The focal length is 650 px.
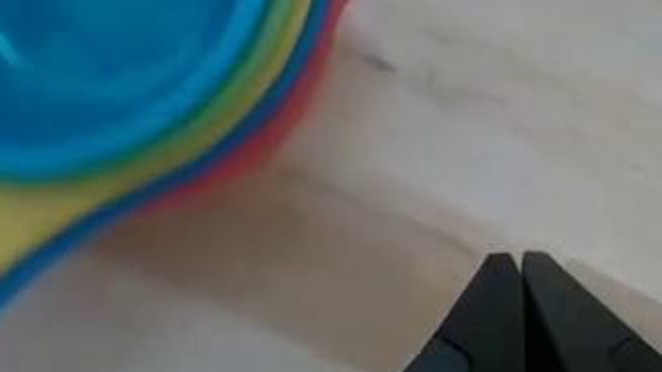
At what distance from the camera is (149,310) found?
0.156 m

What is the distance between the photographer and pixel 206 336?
154 mm

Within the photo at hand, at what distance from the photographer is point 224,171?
156mm

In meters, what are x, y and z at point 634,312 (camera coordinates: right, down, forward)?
(0.073, 0.031, 0.148)

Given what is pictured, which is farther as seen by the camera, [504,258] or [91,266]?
[91,266]

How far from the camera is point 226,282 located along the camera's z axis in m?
0.155

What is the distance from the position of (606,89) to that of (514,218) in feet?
0.129

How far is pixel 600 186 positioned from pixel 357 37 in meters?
0.068

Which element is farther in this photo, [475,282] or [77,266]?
[77,266]

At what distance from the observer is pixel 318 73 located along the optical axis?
6.11 inches

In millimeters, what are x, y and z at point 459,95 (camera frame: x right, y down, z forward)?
(31, -22, 153)

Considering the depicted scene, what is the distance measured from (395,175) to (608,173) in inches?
2.04

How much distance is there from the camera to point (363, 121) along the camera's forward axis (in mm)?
154

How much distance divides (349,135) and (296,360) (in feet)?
0.173

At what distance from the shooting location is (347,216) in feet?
0.503

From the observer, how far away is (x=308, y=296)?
0.153 m

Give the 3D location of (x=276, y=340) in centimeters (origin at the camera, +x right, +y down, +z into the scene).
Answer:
(-1.2, 3.5, 15.3)

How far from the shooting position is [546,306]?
3.15 inches

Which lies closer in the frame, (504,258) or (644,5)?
(504,258)

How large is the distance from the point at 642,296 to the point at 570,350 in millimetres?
94
